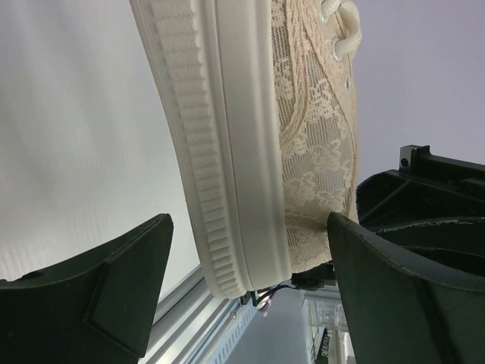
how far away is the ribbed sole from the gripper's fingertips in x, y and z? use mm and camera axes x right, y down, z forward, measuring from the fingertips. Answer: (-10, -43, -42)
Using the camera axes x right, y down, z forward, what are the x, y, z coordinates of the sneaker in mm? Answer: (2, -37, 101)
